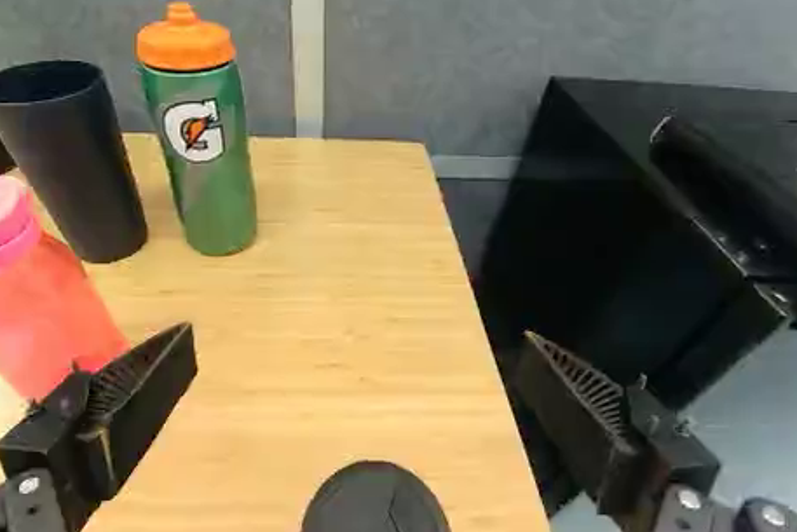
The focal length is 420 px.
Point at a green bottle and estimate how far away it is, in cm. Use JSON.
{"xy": [187, 53], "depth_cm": 31.0}
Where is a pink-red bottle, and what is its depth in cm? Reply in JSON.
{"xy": [23, 302], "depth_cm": 22.6}
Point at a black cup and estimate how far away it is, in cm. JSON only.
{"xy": [51, 110], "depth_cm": 31.1}
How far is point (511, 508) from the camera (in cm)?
28.5
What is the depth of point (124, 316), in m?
0.38
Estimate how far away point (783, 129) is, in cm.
39.8
